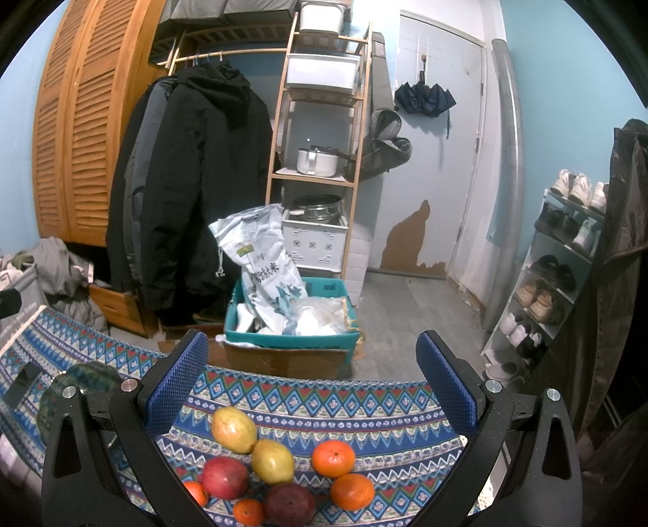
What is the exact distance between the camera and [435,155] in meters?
1.438

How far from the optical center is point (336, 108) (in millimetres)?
942

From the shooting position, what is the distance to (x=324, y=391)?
0.425 metres

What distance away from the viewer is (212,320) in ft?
3.076

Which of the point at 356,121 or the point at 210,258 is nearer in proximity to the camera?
the point at 210,258

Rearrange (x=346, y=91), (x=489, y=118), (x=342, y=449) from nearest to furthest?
(x=342, y=449) < (x=346, y=91) < (x=489, y=118)

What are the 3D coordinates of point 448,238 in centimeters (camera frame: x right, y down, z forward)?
(102.1, -18.2, 168.6)

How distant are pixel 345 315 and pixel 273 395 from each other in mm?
275

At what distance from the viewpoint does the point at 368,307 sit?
1.401m

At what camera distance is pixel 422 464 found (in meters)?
0.287

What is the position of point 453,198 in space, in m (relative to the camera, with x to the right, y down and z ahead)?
(1.006, -0.462, 1.558)

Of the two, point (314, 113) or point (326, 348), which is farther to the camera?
point (314, 113)

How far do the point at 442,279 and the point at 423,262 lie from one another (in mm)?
240

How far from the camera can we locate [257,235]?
682mm

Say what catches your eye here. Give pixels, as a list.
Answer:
- dark red fruit (290,505)
- plate (87,379)
- shoe rack (559,264)
- red mango (225,476)

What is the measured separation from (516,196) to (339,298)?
124.3 centimetres

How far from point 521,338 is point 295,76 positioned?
1.342 metres

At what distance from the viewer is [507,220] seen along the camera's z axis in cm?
111.9
